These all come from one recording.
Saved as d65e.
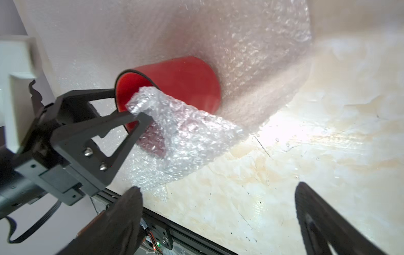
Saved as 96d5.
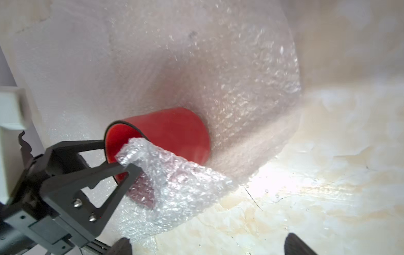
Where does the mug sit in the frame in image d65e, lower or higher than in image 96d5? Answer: Higher.
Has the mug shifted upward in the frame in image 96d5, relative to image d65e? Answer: No.
